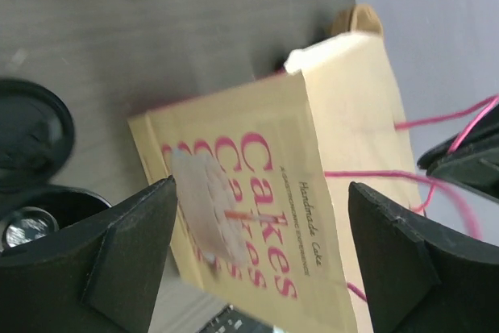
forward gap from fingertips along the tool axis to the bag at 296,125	8 cm.
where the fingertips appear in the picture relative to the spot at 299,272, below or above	Above.
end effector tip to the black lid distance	26 cm.
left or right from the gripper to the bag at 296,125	Right.
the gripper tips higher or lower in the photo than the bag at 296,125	Lower.
